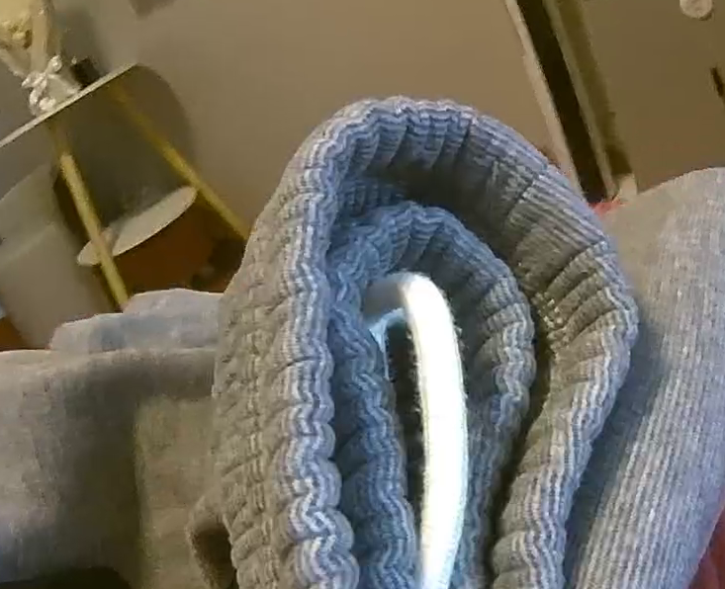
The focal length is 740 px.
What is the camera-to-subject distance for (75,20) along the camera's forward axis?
1975 mm

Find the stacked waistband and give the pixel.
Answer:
(400,362)

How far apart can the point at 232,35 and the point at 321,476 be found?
1.983m

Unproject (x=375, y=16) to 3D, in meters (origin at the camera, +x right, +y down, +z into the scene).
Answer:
(0.024, -0.698, 1.761)

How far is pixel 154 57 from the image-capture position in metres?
1.987

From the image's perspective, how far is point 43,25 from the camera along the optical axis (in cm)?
172.5

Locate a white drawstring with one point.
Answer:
(434,421)

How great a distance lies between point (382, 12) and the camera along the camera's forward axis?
174.8 cm

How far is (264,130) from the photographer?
2.018 m

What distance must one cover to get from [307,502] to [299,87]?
6.354ft

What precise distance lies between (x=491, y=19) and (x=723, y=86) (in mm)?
675

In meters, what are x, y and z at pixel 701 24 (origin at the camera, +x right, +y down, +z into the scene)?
(0.562, -0.480, 1.111)

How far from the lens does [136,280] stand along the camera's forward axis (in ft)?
6.413

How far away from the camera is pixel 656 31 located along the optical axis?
3.772 feet

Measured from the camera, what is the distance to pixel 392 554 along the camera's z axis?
0.085 metres
